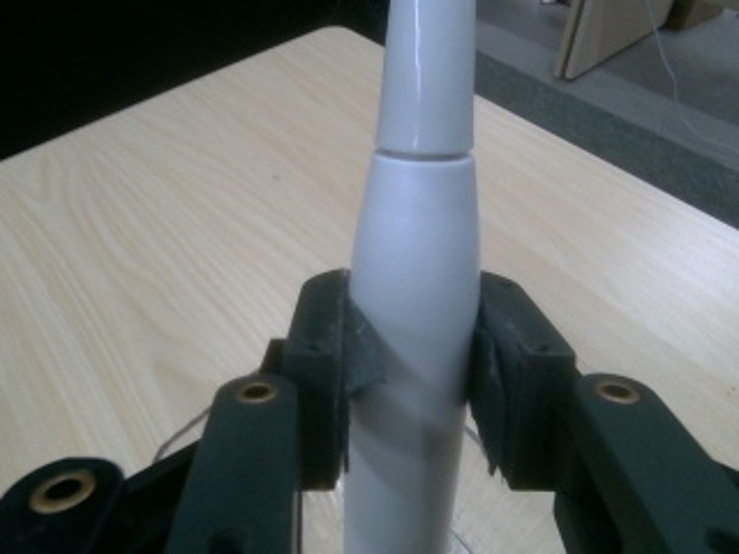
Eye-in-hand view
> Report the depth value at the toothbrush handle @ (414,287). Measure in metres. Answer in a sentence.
The image puts the toothbrush handle @ (414,287) at a depth of 0.084 meters.
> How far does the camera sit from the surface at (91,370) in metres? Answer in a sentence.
The surface at (91,370) has a depth from the camera of 0.297 meters.
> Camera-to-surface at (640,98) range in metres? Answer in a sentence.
The range from the camera to the surface at (640,98) is 1.526 meters.
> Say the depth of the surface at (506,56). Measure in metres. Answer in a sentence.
Looking through the camera, the surface at (506,56) is about 1.711 meters away.
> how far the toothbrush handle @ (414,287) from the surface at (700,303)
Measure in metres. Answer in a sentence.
The toothbrush handle @ (414,287) and the surface at (700,303) sit about 0.301 meters from each other.
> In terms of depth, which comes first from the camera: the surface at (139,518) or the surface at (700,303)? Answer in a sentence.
Out of the surface at (139,518) and the surface at (700,303), closest to the camera is the surface at (139,518).
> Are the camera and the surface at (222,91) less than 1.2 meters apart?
Yes.
